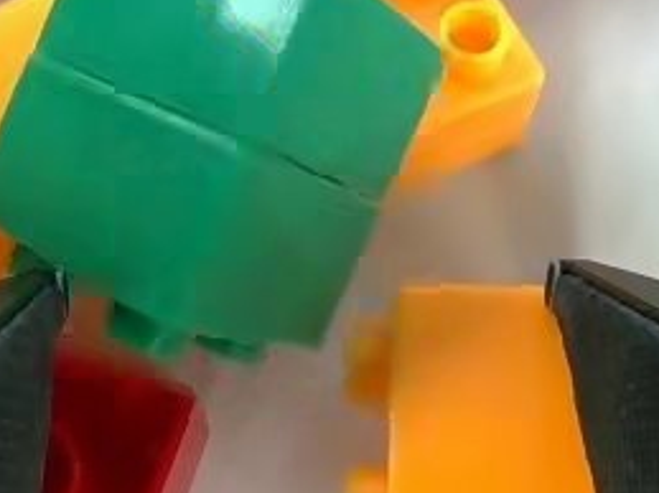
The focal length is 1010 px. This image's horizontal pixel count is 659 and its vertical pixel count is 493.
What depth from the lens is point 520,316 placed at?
0.354 ft

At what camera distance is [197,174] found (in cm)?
9.5

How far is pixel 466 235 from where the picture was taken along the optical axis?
0.438 ft

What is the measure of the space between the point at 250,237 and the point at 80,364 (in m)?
0.027

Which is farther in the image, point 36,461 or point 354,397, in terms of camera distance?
point 354,397

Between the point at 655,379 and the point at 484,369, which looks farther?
the point at 484,369

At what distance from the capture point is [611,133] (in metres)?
0.140

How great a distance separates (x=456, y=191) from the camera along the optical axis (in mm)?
136

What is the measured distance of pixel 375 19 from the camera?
0.332 ft

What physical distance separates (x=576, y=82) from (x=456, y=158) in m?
0.024

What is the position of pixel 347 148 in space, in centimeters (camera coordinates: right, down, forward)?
(0.2, -1.0, 10.3)

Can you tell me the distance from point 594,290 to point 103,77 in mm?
52

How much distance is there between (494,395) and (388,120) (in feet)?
0.100

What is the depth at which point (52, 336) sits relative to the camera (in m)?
0.095

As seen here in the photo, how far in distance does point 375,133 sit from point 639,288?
0.031 metres

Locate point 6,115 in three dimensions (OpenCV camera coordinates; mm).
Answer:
(-33, -13, 100)

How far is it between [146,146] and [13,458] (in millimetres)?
32

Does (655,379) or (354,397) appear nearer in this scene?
(655,379)

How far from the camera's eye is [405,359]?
0.107 m

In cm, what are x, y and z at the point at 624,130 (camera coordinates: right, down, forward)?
(4.0, -1.6, 14.1)

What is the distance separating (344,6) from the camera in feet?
0.322
